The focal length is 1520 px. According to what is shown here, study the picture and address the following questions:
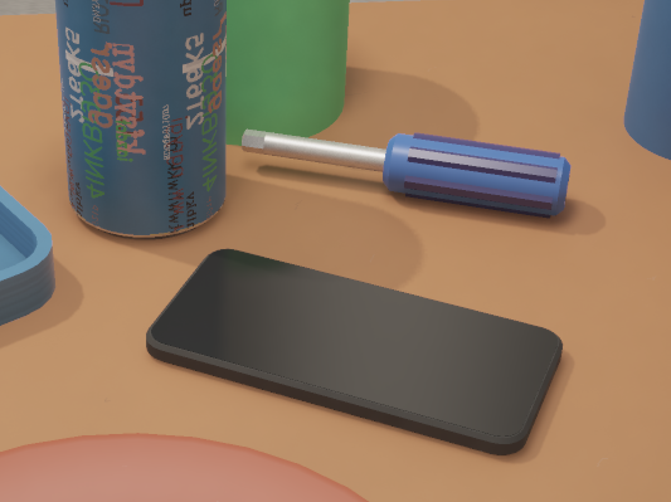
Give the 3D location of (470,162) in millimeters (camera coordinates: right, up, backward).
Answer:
(56, 36, -633)

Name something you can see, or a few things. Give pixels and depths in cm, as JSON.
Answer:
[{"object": "screwdriver", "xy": [441, 169], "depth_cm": 63.6}, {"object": "can", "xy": [142, 66], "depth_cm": 56.9}, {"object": "phone", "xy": [360, 350], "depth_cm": 55.2}]

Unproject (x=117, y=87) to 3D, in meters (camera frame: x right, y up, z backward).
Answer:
(-0.082, 0.062, -0.575)

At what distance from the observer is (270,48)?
0.657 metres

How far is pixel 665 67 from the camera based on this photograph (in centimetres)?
67.0

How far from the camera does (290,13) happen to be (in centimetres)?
65.0

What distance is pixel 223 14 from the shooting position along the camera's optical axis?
586mm

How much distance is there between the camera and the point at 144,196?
23.71 inches

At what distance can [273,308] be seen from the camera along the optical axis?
0.571 m

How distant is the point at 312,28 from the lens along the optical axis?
66.1cm

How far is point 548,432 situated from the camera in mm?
532
